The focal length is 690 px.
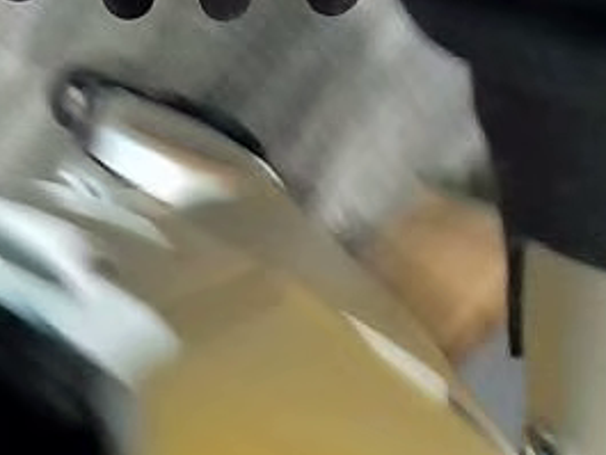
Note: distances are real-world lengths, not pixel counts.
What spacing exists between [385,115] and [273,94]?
9.1 centimetres

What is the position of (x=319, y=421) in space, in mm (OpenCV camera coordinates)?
(3, 48, 178)

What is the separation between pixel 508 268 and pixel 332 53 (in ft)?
1.500

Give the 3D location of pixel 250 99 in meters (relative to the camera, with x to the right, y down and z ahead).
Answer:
(-0.041, -0.100, 0.525)

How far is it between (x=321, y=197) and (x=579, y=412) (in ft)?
1.477

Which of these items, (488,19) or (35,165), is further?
(35,165)

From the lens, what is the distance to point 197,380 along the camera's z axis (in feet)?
0.570

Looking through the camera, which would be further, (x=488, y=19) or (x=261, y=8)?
(x=261, y=8)

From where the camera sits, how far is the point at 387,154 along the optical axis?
0.557 meters

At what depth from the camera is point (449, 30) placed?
2.78 inches

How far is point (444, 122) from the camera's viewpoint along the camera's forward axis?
56.3 cm

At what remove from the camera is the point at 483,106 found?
2.99 inches

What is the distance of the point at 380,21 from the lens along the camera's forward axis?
53.6 cm

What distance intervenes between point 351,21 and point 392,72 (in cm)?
5.1

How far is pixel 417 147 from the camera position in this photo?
0.561 m

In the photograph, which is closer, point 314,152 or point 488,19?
point 488,19

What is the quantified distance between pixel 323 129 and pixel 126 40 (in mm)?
167

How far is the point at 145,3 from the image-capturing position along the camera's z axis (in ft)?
0.588

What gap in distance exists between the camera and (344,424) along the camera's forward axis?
0.181 m

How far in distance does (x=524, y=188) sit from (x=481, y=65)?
1.6 cm

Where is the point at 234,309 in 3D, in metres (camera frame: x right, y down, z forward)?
(-0.021, 0.024, 0.206)
